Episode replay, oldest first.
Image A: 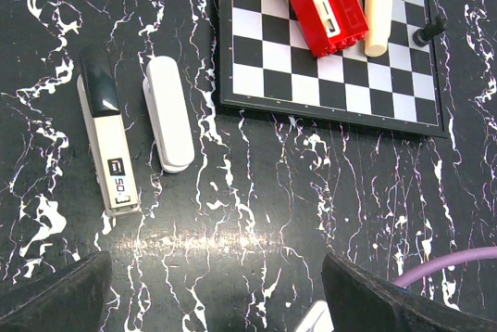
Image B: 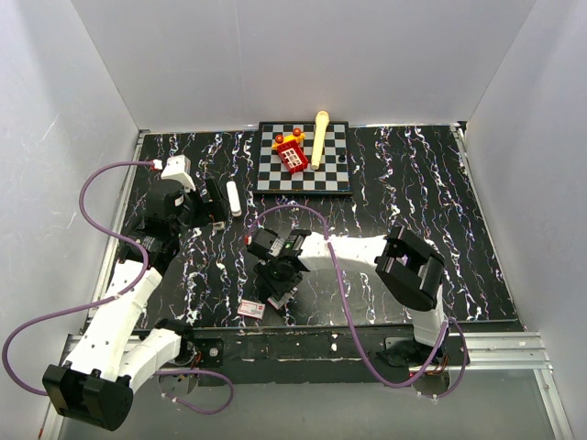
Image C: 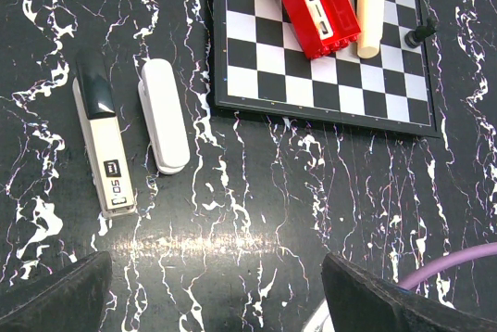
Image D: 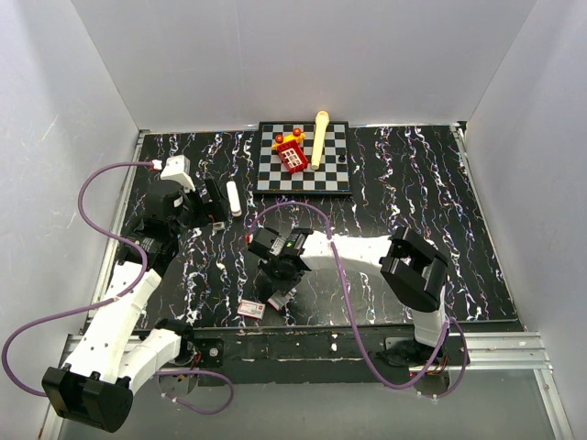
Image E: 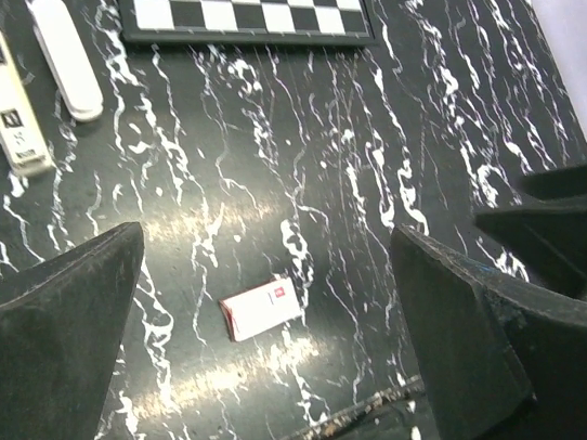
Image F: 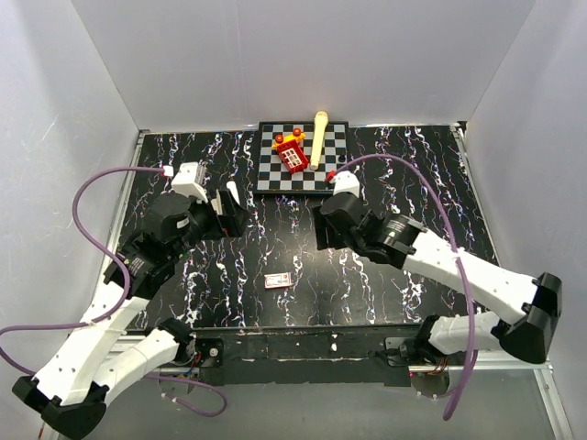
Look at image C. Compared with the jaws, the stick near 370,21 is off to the right.
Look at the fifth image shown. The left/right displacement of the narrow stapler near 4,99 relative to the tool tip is 218 mm to the left.
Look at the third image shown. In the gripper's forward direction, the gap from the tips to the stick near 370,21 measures 388 mm.
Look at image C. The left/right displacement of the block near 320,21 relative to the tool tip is 125 mm to the right.
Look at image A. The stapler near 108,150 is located 210 mm from the end effector's fingertips.
